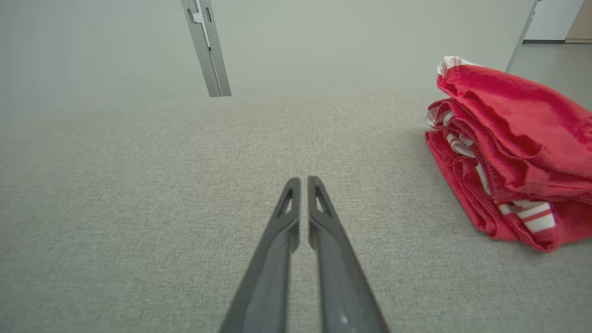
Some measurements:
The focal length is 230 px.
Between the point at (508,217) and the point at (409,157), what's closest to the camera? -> The point at (508,217).
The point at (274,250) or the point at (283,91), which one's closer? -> The point at (274,250).
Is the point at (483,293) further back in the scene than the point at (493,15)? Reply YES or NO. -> NO.
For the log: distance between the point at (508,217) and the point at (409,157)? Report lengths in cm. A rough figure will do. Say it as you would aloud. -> Ten centimetres.
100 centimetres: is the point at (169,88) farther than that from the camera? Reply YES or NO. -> NO.
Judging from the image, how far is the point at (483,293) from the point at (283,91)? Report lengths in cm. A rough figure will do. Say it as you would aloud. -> Seventy-three centimetres.
